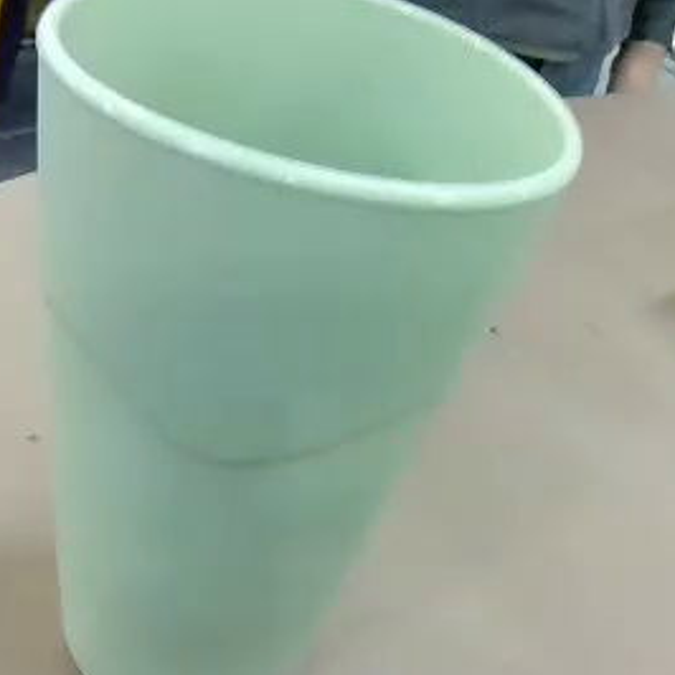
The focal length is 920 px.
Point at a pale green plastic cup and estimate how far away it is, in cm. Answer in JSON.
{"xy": [252, 343], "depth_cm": 12.7}
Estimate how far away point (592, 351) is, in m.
0.387
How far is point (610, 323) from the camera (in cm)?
40.8
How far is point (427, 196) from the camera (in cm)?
11.1
